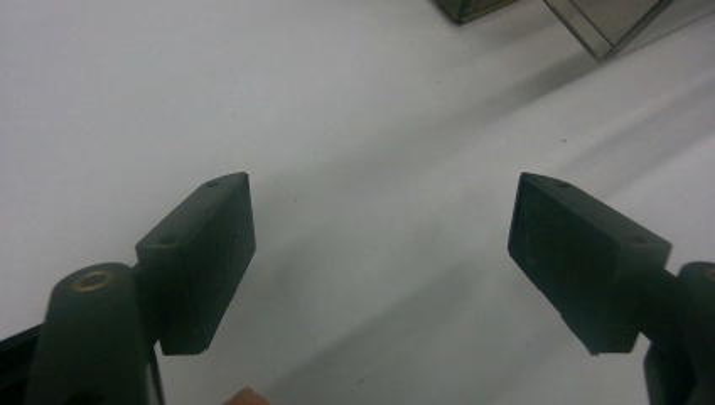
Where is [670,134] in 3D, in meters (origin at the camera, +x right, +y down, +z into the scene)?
(0.121, -0.027, 0.140)

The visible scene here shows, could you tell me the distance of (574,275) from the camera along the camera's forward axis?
7.7cm

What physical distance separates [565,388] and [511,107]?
0.098m

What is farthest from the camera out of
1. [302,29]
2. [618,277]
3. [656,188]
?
[302,29]

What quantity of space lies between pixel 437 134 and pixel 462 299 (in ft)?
0.196

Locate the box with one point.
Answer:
(609, 22)

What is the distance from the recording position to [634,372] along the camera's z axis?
0.345 ft

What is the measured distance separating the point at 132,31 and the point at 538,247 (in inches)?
6.65

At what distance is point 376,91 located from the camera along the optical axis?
0.142m

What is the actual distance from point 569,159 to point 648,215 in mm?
32

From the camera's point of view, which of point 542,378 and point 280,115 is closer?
point 542,378

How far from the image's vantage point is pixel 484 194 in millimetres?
127

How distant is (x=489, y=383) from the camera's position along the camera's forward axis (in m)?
0.104

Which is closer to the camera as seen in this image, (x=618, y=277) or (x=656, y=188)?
(x=618, y=277)

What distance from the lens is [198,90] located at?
0.139 meters

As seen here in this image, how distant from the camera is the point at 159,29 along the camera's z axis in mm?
149

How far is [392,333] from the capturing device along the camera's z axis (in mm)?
108

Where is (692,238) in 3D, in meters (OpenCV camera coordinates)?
(0.114, 0.012, 0.124)
